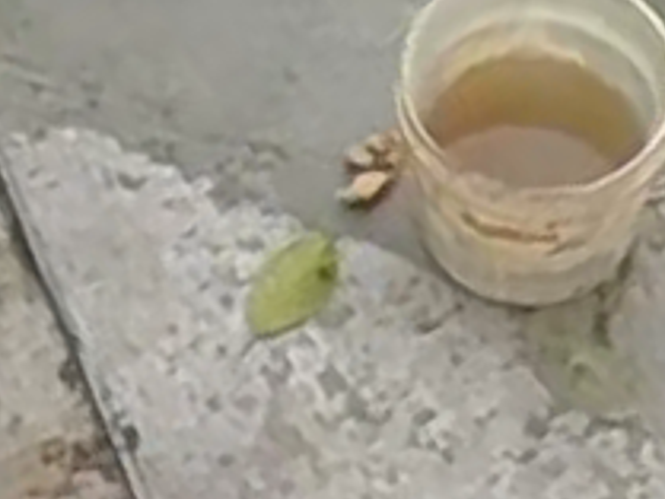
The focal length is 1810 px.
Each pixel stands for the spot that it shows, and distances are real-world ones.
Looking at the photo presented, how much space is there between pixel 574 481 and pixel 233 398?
27.1 cm

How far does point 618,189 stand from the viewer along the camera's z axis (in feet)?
4.328

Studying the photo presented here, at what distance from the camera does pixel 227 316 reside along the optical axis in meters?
1.447

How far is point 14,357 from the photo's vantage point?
1.434 metres

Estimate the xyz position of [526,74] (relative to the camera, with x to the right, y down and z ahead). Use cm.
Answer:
(15.8, -14.3, 147.6)

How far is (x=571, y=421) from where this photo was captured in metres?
1.382

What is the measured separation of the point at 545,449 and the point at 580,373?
2.95 inches

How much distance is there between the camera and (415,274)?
1460 mm

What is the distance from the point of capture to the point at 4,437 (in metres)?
1.394

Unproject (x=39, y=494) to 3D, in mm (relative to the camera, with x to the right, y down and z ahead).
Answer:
(-220, 184, 1365)

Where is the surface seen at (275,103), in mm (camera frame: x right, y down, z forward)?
(-49, -125, 1566)

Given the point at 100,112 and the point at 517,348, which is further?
the point at 100,112

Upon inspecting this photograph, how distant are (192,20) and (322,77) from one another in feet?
0.445

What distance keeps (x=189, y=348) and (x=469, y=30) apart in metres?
0.339

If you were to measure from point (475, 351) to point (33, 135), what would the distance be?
0.426 meters

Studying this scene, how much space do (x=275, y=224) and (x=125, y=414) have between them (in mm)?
208

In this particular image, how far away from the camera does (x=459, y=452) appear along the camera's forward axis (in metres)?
1.371

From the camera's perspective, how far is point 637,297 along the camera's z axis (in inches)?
57.02

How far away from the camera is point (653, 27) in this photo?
1.363 metres
